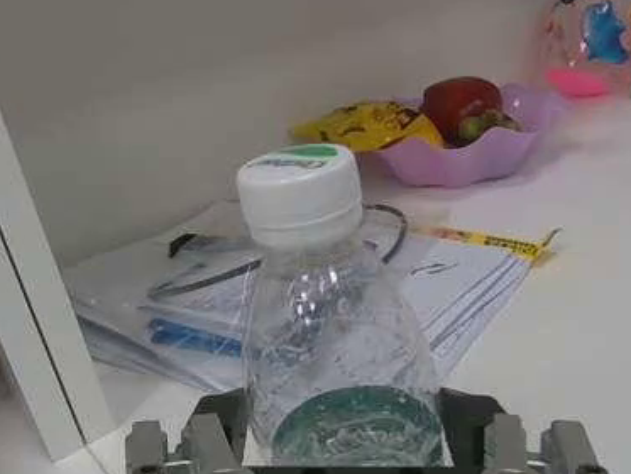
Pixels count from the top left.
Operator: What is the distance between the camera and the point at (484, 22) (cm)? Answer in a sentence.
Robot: I'd say 83.0 cm.
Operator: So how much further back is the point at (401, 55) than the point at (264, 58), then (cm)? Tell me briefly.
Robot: Around 10.7 cm, I think.
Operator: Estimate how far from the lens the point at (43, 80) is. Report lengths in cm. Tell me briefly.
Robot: 53.4 cm or so.
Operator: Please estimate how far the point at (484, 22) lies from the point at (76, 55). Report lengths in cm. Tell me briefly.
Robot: Around 50.9 cm, point to point.
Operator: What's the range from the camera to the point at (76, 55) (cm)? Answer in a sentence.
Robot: That's 54.5 cm.
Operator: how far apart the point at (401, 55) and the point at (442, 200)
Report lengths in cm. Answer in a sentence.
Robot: I get 23.0 cm.
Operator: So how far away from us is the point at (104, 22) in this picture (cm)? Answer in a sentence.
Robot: The depth is 55.3 cm.
